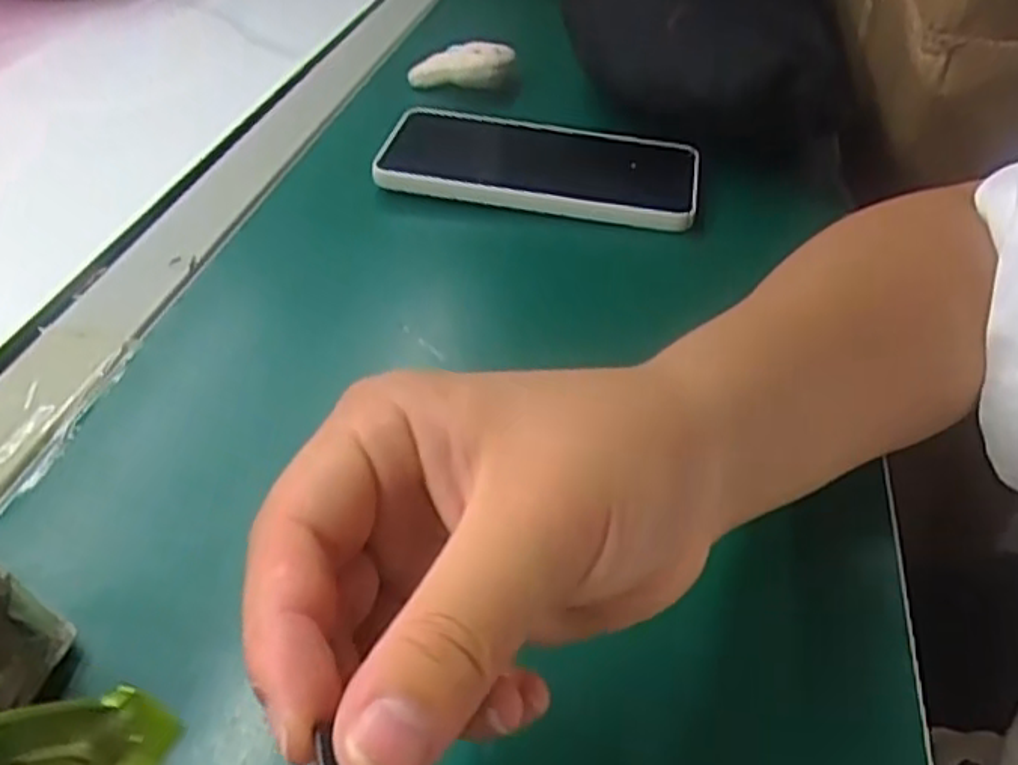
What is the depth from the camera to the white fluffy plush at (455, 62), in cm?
54.6
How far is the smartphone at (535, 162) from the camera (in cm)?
46.2
